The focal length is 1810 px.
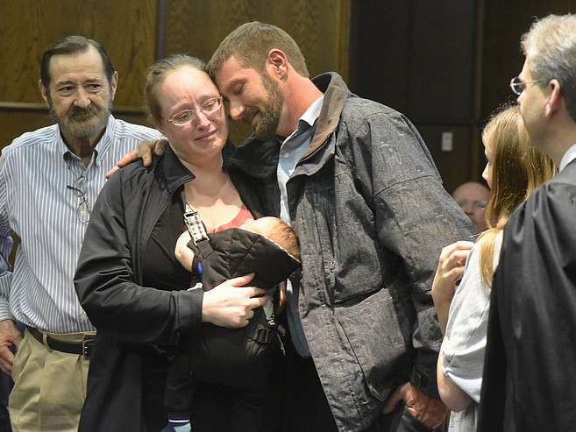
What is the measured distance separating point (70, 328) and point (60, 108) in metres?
0.78

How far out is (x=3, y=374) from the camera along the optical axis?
263 inches

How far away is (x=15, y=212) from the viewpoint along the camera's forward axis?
576 cm

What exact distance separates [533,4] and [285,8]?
3.42 m

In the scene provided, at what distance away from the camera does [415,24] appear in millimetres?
11471

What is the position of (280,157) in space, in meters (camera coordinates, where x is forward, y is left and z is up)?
(4.77, 0.02, 0.16)

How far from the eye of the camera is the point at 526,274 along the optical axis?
282 cm

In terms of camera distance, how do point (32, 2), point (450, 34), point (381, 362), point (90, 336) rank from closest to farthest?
point (381, 362), point (90, 336), point (32, 2), point (450, 34)

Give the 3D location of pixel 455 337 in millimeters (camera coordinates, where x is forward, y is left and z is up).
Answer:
(3431, -318, -232)

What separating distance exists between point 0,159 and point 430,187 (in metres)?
2.17

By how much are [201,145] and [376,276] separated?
634 millimetres

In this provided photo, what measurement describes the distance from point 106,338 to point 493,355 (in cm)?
175

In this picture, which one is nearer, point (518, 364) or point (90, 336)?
point (518, 364)

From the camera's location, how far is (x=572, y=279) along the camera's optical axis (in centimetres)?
275

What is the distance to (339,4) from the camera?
8569 millimetres

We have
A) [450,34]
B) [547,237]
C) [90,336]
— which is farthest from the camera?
[450,34]

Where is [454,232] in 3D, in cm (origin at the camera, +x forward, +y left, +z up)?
(420, -39, -4)

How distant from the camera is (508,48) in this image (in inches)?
461

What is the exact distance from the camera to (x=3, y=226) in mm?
6042

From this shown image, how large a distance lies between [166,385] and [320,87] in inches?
41.7

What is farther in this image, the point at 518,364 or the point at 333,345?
the point at 333,345

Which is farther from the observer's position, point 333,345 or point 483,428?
point 333,345

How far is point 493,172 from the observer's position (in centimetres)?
349
